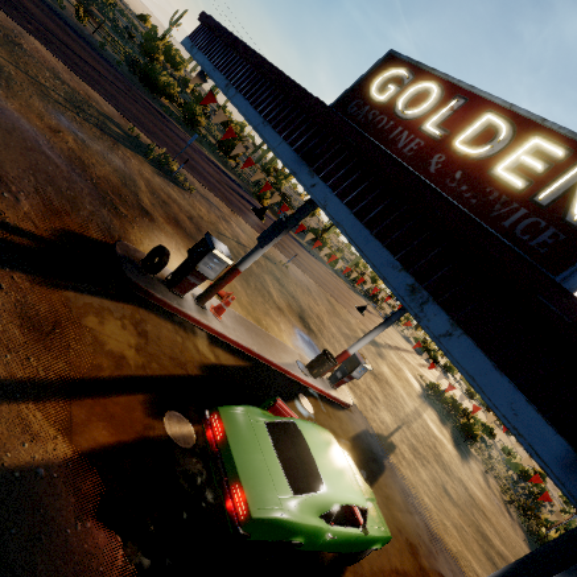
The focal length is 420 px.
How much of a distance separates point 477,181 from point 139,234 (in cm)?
807

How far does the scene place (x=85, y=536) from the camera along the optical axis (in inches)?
172

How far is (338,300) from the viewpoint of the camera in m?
31.3

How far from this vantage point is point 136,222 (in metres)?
11.0

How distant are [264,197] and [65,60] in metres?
19.9

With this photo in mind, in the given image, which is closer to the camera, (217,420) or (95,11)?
(217,420)

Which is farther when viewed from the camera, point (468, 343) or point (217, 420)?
point (217, 420)

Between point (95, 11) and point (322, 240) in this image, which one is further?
point (322, 240)

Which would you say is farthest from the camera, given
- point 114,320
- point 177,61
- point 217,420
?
point 177,61

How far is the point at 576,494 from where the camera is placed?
2.34m

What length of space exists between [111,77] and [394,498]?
21.7 m

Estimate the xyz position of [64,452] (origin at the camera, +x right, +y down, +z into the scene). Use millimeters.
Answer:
(-2629, 1905, 4811)

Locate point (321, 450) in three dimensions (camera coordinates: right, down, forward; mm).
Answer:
(518, 2674, 7178)

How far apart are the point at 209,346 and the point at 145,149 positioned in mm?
10147

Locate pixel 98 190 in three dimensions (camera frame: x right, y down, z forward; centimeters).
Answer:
(-488, -251, 1036)

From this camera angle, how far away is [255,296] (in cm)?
1572

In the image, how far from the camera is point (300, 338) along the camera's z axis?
17220 millimetres

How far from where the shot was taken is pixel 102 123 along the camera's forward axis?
13.9 m

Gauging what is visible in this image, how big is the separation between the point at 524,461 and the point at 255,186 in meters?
27.9

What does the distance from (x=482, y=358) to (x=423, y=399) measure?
1268 inches

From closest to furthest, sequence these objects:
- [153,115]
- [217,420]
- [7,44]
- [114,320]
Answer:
1. [217,420]
2. [114,320]
3. [7,44]
4. [153,115]

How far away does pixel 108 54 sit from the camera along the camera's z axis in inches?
946

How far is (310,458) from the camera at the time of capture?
6.79 meters
